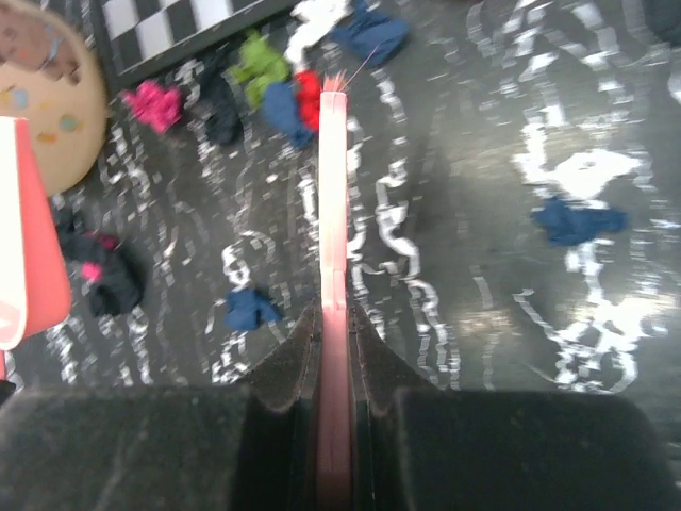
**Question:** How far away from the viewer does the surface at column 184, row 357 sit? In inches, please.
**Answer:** 18.1in

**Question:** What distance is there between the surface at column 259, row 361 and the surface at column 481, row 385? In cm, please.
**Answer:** 21.4cm

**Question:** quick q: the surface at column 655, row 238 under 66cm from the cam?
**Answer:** yes

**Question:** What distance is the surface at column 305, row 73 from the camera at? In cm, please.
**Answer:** 35.5cm

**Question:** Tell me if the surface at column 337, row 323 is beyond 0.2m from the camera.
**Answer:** no

